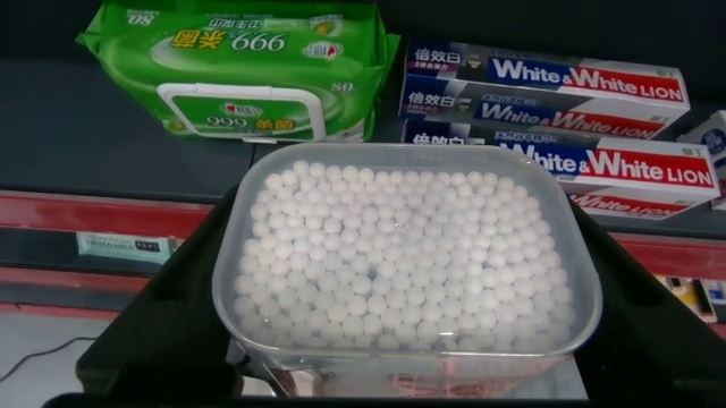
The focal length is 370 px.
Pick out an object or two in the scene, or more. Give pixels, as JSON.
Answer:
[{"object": "held swab tub", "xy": [404, 261]}]

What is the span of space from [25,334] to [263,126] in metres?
1.342

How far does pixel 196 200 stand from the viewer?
317 millimetres

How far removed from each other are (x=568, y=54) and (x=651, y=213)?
0.148 m

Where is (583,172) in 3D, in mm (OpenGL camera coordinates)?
(163, 25, -266)

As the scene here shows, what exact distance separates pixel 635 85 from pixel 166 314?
0.367m

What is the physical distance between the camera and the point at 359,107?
0.905 ft

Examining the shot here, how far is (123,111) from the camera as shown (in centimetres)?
35.1

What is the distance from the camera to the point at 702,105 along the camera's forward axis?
13.61 inches

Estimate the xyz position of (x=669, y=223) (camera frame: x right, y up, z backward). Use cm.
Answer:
(26.2, -1.4, -30.9)

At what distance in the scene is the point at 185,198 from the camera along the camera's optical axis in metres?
0.318

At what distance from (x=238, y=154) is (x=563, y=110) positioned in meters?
0.283

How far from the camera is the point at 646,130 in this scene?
31.6 cm

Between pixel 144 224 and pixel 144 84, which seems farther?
pixel 144 224

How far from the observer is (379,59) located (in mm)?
250

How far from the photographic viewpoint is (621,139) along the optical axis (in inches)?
10.79

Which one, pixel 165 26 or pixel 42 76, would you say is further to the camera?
pixel 42 76

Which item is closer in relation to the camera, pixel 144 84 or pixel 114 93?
pixel 144 84
